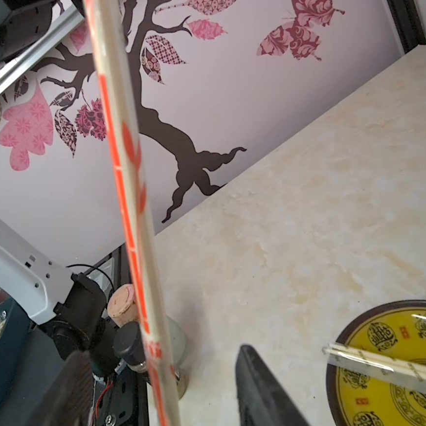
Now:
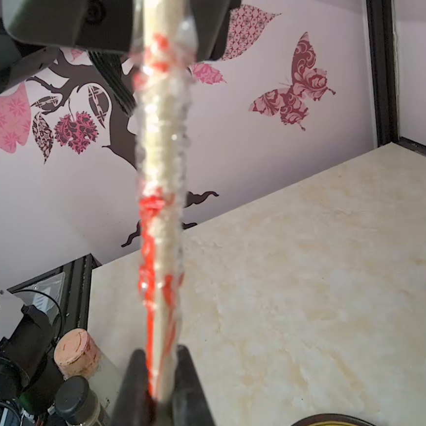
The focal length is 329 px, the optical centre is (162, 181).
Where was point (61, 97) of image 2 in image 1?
[74, 90]
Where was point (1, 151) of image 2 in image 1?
[32, 155]
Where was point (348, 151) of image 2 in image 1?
[374, 68]
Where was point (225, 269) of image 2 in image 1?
[262, 211]
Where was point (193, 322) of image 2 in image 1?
[239, 264]
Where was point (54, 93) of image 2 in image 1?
[67, 88]
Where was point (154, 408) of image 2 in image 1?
on the gripper
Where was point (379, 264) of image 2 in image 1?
[422, 159]
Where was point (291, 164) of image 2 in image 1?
[314, 98]
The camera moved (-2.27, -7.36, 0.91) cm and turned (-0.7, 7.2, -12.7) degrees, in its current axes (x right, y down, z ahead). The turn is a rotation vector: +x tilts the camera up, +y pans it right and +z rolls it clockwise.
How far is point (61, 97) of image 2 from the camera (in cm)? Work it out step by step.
Match in image 1: (74, 90)
Lens distortion: small, but non-square pixels can throw off triangulation
Depth by eye ≈ 64.2 cm
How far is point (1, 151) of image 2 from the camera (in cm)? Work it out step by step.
Match in image 1: (32, 155)
Lens distortion: small
With the camera's turn undone = (32, 155) rotated by (0.7, -7.2, 12.7) degrees = (-8, 115)
Disparity in y = 115 − 151 = -36 px
Pixels from centre = 115 − 181 = -66 px
Depth = (focal length × move down − pixels from centre × move ahead) / disparity = (329 × (-7.36) − (-66) × 0.91) / (-36) = (-2421.44 − (-60.06)) / (-36) = -2361.38 / (-36) = 65.6 cm
